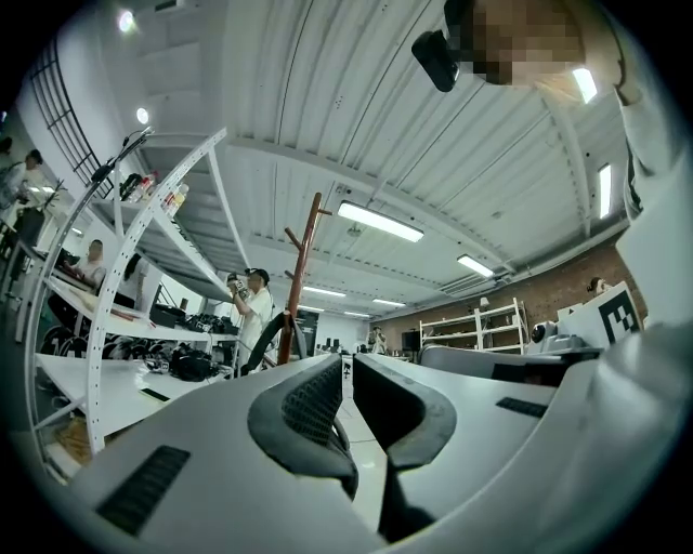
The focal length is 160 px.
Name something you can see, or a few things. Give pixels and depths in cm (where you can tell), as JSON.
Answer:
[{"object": "coat rack", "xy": [297, 274], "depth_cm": 52.4}, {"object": "strap", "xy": [270, 338]}]

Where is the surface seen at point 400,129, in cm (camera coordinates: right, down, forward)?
(51.9, -140.6, 120.6)

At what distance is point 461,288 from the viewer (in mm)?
3875

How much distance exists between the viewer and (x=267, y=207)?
2272mm

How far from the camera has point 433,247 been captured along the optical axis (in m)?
2.809

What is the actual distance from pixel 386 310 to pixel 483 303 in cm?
280.2

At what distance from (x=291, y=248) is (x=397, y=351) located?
432.3cm

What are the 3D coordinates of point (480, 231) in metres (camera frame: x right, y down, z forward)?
(2.249, -0.758, 2.235)

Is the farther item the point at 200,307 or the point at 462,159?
the point at 200,307

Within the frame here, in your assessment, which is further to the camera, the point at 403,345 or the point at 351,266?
the point at 403,345

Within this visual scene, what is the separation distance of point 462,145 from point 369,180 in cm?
107.9

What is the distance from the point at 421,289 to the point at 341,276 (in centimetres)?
240.9

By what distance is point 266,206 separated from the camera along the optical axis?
2.252 metres

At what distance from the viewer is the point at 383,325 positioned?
16.851 ft

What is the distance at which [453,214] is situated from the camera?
2.068 meters

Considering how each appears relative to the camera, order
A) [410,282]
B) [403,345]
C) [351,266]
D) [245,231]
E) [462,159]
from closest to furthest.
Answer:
1. [462,159]
2. [245,231]
3. [351,266]
4. [410,282]
5. [403,345]

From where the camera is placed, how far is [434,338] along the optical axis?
14.499 feet

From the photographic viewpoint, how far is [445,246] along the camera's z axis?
8.989 ft
